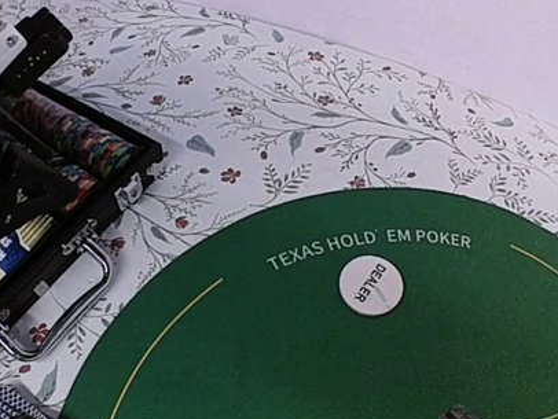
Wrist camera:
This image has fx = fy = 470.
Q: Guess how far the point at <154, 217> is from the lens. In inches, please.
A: Maybe 14.4 inches.
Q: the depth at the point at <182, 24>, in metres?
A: Its depth is about 0.536 metres.
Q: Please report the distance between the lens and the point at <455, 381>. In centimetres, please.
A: About 29.1 centimetres from the camera.
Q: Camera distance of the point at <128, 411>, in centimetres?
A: Maybe 27.3 centimetres.
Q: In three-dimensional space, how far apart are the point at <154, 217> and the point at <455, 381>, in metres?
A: Roughly 0.258 metres in a straight line.
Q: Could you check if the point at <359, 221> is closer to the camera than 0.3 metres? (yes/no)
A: no
